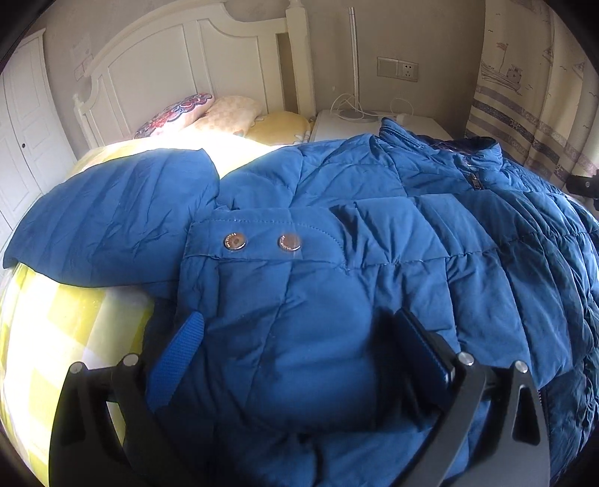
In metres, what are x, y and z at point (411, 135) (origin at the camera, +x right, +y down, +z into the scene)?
(0.145, -0.142, 0.246)

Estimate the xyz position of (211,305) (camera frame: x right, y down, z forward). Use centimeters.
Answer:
(-4.5, 3.1, 11.0)

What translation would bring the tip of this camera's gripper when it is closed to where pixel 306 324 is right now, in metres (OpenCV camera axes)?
(0.004, 0.001, -0.028)

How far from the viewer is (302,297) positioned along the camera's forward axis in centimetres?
11.1

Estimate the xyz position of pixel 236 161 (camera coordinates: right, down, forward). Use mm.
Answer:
(-77, -105, 267)

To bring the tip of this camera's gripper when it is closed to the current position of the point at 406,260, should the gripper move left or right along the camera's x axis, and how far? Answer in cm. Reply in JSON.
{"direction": "right", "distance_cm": 6.3}

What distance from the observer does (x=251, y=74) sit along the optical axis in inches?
28.23

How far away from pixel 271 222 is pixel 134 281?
0.103m

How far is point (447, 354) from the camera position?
0.066 m

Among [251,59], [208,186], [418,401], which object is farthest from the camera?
[251,59]

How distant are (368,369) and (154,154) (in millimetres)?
254

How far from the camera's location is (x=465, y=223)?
0.138m

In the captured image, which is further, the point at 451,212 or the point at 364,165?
the point at 364,165

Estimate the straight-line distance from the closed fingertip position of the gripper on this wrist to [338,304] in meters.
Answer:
0.031

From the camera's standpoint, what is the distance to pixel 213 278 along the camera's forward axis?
118mm

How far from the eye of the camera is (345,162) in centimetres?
22.3

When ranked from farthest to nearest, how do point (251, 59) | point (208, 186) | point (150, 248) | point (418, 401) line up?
point (251, 59) → point (208, 186) → point (150, 248) → point (418, 401)

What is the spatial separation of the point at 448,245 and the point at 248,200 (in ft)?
0.528

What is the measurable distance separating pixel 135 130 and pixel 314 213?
4.352 feet

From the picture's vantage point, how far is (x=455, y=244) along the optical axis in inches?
5.01

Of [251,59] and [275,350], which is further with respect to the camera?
[251,59]

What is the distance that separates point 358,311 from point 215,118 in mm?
761

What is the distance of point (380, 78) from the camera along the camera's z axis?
27.11 inches

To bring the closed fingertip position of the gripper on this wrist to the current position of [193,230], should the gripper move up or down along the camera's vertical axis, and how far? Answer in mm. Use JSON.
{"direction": "up", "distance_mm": 45}

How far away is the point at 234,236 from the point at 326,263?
55 millimetres

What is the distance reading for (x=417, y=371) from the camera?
7.7 cm
